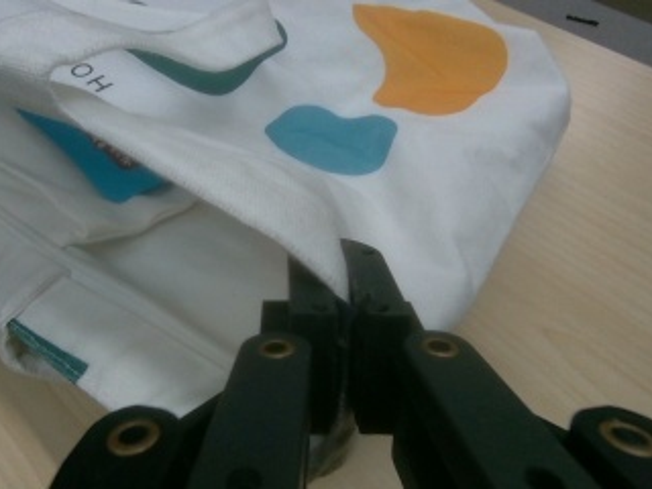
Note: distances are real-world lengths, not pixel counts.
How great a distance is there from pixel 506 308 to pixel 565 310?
3.4cm

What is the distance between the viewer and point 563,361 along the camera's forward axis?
9.07 inches

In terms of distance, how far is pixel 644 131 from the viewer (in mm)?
368

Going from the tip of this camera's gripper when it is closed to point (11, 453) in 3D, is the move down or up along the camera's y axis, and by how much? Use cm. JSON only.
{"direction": "down", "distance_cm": 7.3}

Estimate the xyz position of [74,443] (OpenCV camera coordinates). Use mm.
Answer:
(-100, 79, 167)

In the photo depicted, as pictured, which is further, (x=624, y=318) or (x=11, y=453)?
(x=624, y=318)

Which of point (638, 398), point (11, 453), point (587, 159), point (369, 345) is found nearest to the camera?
point (369, 345)

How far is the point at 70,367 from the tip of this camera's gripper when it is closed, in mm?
88

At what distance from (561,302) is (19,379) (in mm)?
271

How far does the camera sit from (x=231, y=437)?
0.054m

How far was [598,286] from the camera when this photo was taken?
10.40 inches

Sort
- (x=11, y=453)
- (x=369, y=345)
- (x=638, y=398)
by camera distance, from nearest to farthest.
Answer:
(x=369, y=345), (x=11, y=453), (x=638, y=398)

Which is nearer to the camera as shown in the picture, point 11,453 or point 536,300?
point 11,453

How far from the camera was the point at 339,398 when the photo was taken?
0.278 feet

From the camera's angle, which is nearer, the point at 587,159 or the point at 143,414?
the point at 143,414

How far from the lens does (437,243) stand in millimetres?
173

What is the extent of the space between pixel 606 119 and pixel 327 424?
1.271 ft

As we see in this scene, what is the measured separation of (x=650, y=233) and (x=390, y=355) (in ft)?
0.963

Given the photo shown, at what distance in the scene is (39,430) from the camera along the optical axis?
167mm

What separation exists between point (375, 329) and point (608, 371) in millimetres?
207

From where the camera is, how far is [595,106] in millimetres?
379

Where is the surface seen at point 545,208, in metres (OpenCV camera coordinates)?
(0.140, -0.023, 0.296)

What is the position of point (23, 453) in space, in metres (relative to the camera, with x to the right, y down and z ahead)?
(-0.119, 0.082, 0.162)

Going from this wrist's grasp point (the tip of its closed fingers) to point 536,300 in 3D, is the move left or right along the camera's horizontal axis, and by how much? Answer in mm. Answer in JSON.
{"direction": "right", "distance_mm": 115}

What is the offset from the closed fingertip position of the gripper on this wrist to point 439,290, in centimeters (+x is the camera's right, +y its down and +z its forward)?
(4.2, 0.8, 5.2)

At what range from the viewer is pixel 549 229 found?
0.285m
